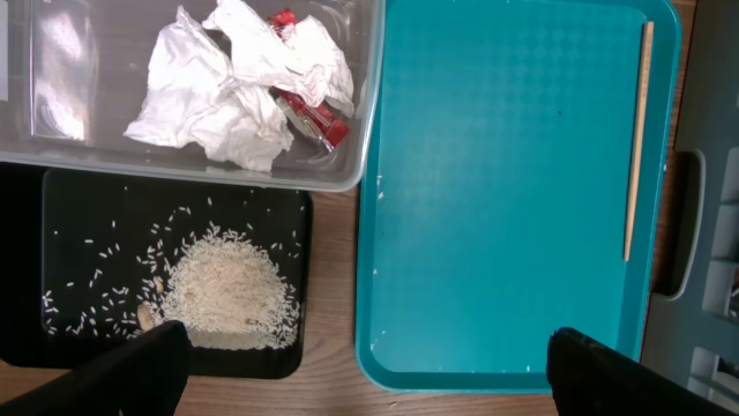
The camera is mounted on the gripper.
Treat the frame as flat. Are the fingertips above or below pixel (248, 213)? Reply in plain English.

In the frame, the fingertips are below pixel (248, 213).

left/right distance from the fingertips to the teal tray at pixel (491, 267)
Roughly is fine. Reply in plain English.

Around 125 mm to the right.

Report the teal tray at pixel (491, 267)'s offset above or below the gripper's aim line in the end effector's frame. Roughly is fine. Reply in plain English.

Move the gripper 154 mm down.

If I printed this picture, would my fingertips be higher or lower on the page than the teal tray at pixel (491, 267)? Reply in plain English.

In the picture, the fingertips appear lower than the teal tray at pixel (491, 267).

